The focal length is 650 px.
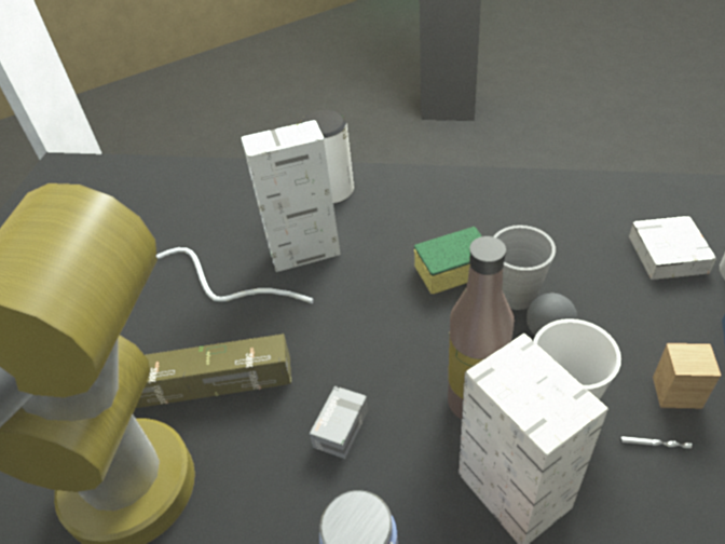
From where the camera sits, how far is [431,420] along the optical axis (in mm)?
695

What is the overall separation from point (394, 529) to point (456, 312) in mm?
198

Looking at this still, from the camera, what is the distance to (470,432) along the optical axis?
22.47 inches

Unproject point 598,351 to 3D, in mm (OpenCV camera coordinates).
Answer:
(243, 82, 657)

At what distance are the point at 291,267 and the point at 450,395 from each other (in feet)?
0.974

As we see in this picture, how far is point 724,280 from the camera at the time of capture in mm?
797

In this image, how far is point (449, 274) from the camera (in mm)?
803

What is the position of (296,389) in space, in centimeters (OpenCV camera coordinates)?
(-7.5, 13.2, 73.7)

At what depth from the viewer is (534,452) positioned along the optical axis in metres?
0.481

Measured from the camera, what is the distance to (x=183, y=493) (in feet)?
2.099

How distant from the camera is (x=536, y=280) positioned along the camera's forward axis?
29.33 inches

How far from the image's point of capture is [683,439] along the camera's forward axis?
654mm

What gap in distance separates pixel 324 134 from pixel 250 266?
0.664 feet

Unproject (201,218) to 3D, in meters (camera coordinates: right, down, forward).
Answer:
(-0.235, -0.078, 0.957)

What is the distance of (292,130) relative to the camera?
763 mm
